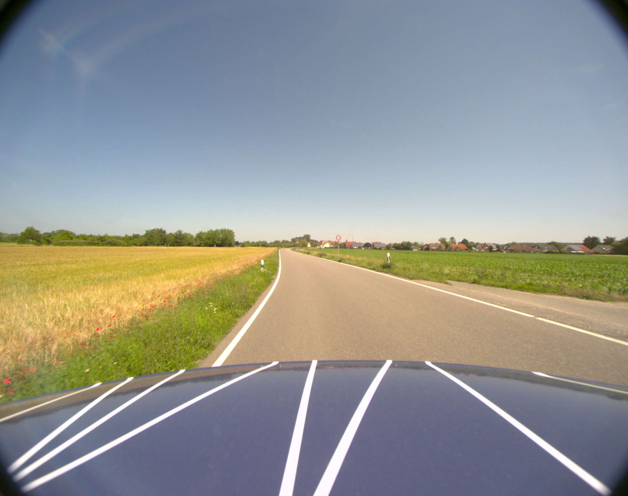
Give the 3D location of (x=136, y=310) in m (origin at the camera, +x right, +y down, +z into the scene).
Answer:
(-4.34, 1.46, 5.35)

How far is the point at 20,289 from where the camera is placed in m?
8.71

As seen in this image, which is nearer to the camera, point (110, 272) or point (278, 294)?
point (278, 294)

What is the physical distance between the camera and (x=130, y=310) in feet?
17.8

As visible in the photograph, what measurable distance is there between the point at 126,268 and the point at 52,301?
1101 centimetres

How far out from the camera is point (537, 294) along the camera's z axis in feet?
27.5

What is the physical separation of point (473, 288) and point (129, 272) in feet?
64.3

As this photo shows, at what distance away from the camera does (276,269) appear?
50.9ft

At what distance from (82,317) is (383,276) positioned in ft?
36.8

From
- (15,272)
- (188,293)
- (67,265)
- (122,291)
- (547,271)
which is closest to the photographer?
(188,293)

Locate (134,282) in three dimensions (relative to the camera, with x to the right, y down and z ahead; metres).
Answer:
(-8.25, 1.44, 10.07)

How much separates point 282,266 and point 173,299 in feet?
42.5

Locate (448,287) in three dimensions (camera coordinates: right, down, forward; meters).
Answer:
(5.69, 1.57, 9.45)

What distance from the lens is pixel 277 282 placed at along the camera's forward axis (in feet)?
37.3

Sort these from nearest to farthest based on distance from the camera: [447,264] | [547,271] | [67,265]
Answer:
[67,265]
[547,271]
[447,264]

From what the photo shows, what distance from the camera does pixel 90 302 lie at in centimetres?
667

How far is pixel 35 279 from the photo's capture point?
37.7 feet

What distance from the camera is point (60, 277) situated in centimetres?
1182

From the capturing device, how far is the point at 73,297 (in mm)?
7133

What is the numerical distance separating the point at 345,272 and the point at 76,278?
15.2 m

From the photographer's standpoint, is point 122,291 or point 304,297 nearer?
point 304,297

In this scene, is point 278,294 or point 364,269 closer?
point 278,294

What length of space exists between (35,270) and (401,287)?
21.0 metres
